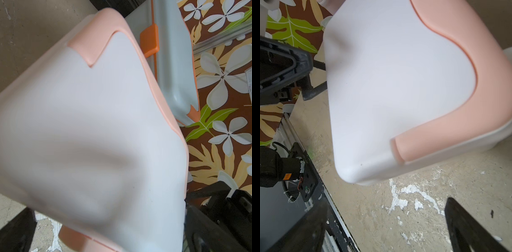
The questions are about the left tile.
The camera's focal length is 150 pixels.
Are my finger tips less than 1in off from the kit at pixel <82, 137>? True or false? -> false
